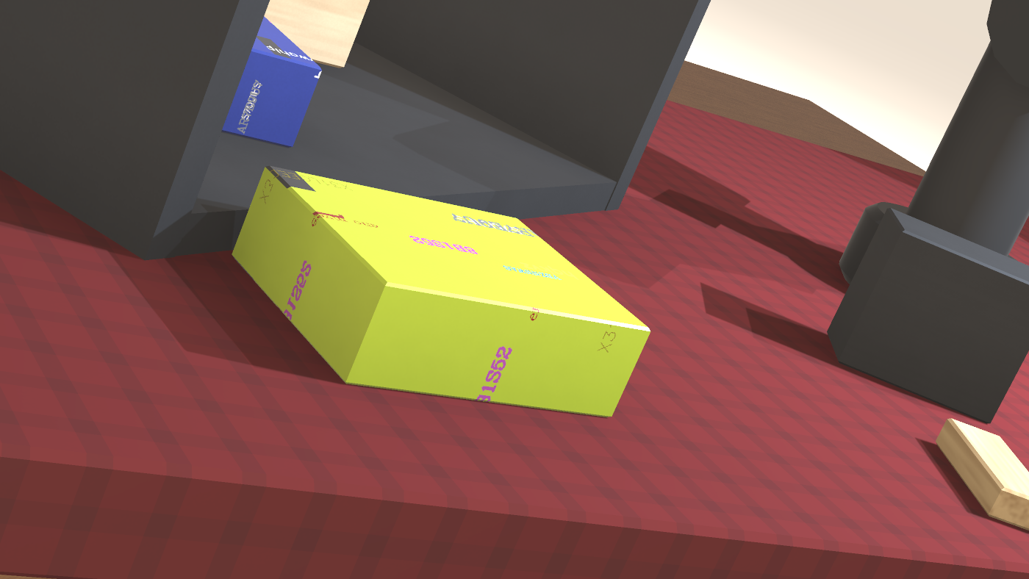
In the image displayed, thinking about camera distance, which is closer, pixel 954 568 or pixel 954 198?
pixel 954 568

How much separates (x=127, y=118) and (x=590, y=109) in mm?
297

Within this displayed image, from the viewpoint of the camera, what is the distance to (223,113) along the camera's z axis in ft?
1.542

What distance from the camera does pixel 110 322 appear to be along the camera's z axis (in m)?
0.426

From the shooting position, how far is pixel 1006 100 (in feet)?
2.479

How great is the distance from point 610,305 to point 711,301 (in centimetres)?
17.4

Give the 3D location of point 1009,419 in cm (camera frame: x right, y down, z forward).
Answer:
(18.9, 5.0, 68.3)

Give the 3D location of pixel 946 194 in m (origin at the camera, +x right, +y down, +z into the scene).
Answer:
(0.186, -0.041, 0.772)

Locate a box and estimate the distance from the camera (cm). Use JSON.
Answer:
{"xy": [436, 297], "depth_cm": 45.0}

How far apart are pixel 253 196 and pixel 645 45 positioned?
0.268 m

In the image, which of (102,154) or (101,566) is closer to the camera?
(101,566)

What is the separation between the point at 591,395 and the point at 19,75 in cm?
17.9

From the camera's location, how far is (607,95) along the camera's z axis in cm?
73.1

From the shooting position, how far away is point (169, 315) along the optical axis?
444mm

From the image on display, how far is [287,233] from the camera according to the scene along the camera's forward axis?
480 mm

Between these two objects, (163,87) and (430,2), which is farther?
(430,2)

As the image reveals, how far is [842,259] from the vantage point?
2.625 feet

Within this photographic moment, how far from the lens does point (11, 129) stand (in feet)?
1.607
